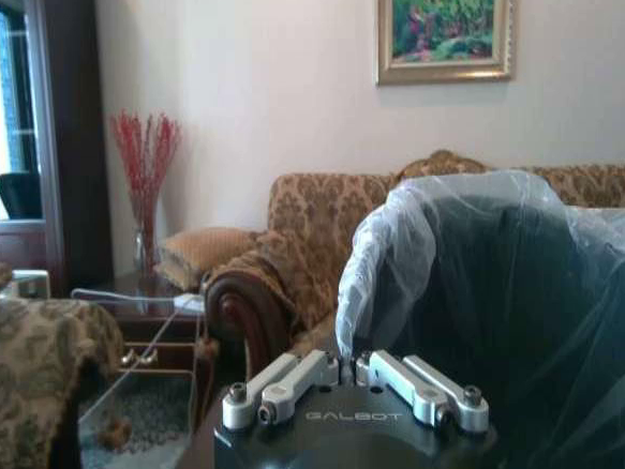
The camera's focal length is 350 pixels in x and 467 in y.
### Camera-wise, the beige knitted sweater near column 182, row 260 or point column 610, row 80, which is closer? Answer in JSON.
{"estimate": null}

